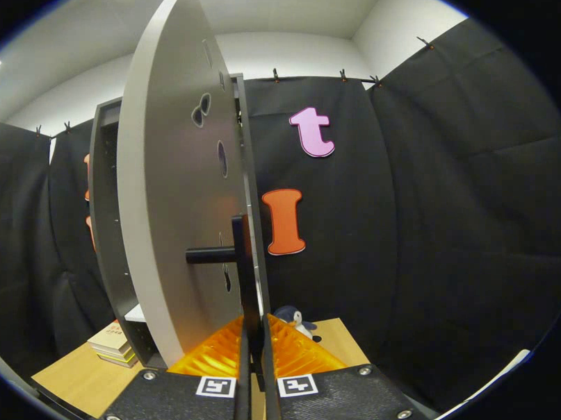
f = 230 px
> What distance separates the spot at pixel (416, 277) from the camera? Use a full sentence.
From the viewpoint of this photo, the spot at pixel (416, 277) is 82.1 cm away.
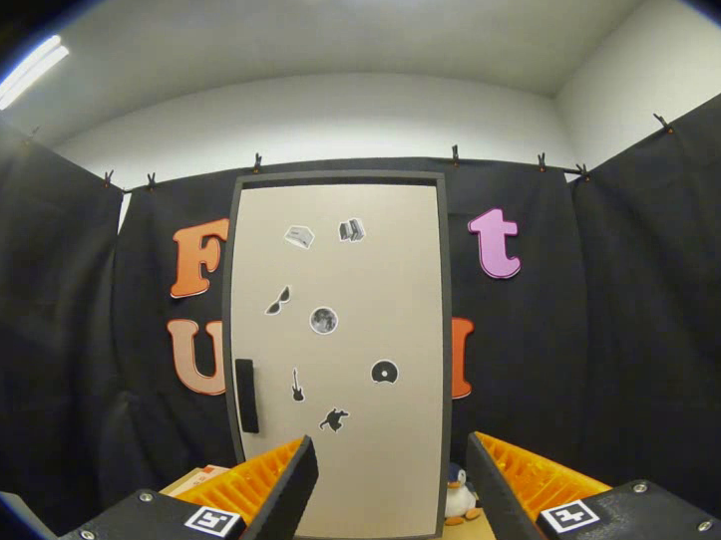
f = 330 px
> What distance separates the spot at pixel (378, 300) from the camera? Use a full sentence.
From the viewpoint of this photo, the spot at pixel (378, 300) is 52.1 cm away.
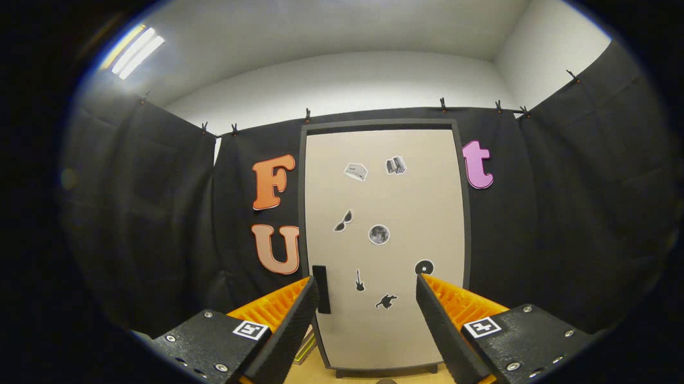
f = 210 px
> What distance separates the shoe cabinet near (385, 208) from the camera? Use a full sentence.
From the viewpoint of this photo, the shoe cabinet near (385, 208) is 43.8 cm away.
